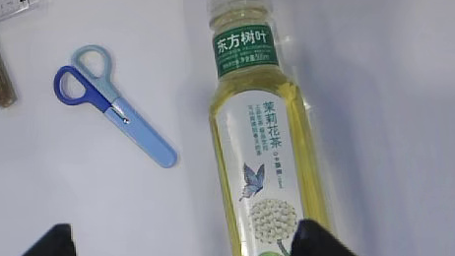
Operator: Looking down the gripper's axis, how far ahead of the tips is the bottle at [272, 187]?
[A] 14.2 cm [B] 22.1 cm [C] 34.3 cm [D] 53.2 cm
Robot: A
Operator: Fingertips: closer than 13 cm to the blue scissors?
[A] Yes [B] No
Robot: B
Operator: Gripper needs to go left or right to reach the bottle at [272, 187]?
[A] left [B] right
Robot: B
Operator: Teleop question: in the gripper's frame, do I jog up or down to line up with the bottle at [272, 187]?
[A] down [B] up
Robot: A
